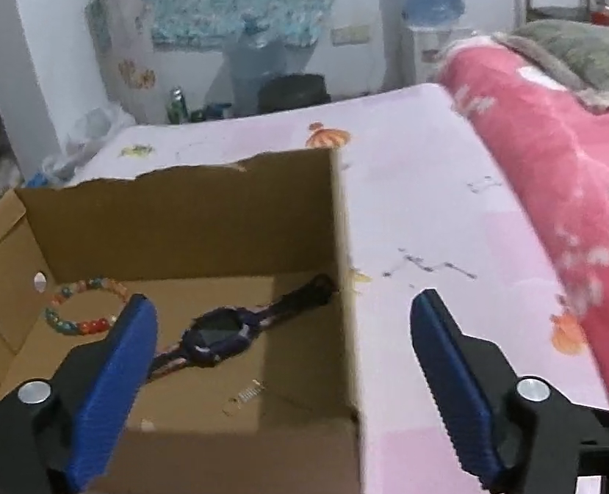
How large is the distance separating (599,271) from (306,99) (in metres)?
1.42

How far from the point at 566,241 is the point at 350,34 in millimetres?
1724

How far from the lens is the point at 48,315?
0.35 m

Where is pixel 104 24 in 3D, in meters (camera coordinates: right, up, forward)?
(-0.885, 0.962, 1.674)

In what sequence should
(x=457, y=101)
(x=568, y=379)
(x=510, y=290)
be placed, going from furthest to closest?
(x=457, y=101), (x=510, y=290), (x=568, y=379)

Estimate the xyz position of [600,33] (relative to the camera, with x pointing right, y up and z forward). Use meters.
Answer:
(0.475, 0.317, 0.540)

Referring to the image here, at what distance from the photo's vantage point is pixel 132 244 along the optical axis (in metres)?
0.37

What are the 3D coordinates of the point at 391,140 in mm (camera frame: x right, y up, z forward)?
(106, 127, 529)

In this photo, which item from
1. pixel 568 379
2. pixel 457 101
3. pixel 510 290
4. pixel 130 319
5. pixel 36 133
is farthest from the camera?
pixel 36 133

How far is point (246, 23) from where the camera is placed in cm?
174.1

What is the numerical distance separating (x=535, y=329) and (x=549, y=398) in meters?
0.23

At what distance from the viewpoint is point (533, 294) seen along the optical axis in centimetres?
29.3

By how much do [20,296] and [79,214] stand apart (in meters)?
0.10

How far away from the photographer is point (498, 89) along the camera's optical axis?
530mm

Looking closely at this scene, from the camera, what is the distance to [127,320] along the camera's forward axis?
0.10 metres

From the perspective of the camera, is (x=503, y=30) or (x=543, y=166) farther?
(x=503, y=30)

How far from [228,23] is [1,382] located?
182.3cm

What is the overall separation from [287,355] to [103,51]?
1.95 m

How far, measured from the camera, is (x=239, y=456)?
16.3 centimetres

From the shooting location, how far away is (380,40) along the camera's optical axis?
179.1 centimetres

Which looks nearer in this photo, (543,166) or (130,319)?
(130,319)

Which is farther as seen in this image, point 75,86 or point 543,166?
point 75,86

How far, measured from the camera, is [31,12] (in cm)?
130.0
